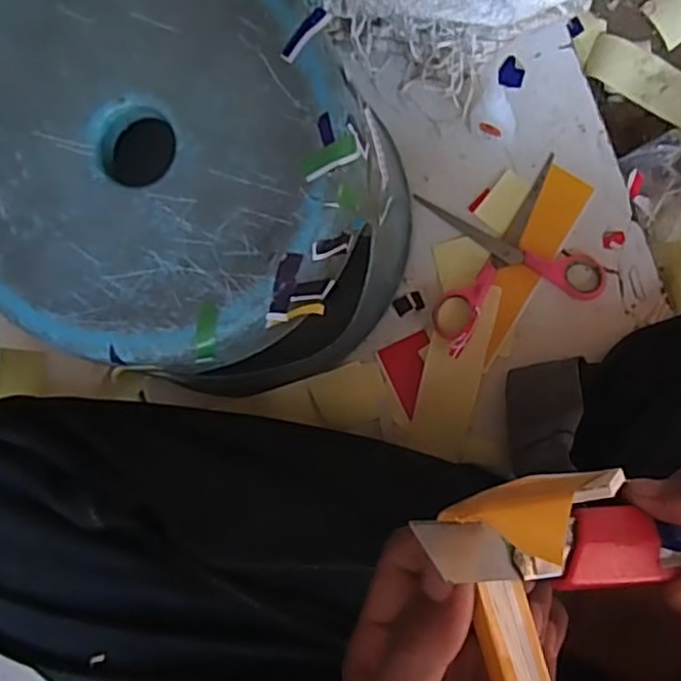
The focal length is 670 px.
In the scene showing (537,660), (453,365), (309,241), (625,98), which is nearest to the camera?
(537,660)

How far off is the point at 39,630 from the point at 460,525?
27.6cm

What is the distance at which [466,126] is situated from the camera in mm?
512

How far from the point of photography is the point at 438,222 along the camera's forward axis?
0.513m

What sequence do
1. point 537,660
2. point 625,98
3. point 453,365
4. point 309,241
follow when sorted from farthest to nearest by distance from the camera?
point 625,98
point 453,365
point 309,241
point 537,660

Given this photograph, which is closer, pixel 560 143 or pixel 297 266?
pixel 297 266

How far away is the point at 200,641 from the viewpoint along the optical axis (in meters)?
0.368

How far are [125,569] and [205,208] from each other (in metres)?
0.192

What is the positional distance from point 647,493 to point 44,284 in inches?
12.66

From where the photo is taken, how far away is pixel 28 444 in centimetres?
37.9

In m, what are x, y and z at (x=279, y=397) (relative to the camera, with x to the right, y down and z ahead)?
(-0.041, 0.047, 0.521)

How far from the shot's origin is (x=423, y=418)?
1.631ft

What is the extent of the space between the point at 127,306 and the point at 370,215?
14.3 centimetres

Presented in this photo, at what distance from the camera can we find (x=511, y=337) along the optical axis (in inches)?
19.30

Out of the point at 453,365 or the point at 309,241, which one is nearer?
the point at 309,241

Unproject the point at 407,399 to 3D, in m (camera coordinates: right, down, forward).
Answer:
(0.054, 0.047, 0.502)

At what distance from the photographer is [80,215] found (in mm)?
398

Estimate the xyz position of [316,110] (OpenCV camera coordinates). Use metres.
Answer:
(-0.007, -0.114, 0.368)

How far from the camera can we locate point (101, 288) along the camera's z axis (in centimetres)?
38.7

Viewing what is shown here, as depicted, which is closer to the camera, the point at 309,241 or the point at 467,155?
the point at 309,241

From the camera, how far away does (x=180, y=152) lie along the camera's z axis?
39.0cm

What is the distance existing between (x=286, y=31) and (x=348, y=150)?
6.5 cm

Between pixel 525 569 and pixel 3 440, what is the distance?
292 millimetres
